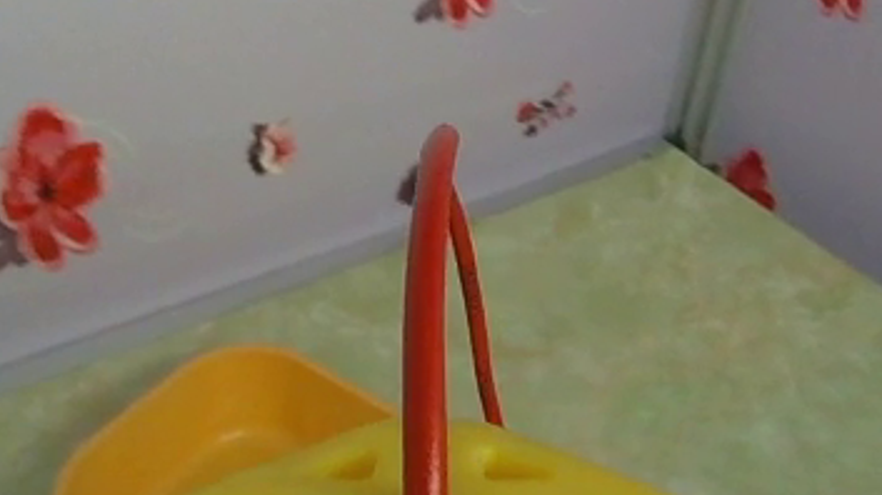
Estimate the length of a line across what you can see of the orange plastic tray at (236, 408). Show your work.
True span ≈ 15.2 cm
Opposite edges: (57, 480), (329, 372)
Span in the image = √((329 − 57)² + (480 − 372)²) = 293 px
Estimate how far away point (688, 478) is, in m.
0.590
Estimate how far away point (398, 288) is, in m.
0.723
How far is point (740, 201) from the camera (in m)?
0.850
